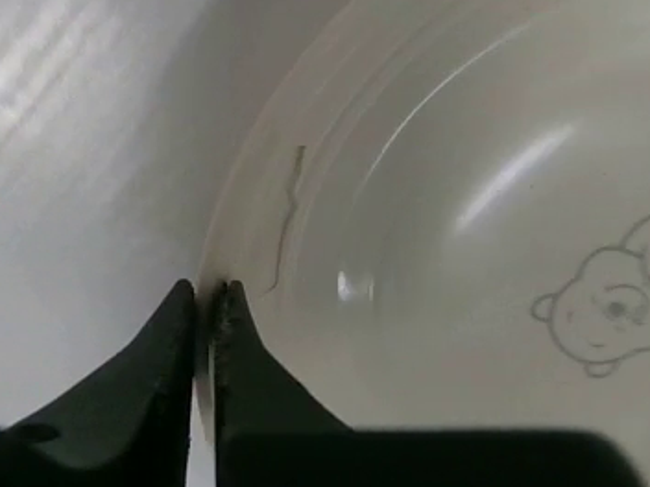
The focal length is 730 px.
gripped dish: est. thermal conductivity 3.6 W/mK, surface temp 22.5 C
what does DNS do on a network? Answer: translates domain names to IP addresses
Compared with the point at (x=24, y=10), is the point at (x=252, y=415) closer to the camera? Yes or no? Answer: yes
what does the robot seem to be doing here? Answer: gripping a dish by its rim
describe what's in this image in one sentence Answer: A black gripper has its jaws on the rim of a shiny off-white plate or shallow dish with a line-drawn cartoon bear on it, over a pale grey surface.
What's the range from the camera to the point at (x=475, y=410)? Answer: ~17.9 centimeters
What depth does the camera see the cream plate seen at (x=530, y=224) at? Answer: ~15.7 centimeters
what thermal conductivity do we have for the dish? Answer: The dish's estimated thermal conductivity is 3.6 W/mK.
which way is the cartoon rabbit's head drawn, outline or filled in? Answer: it's a bear, drawn in outline
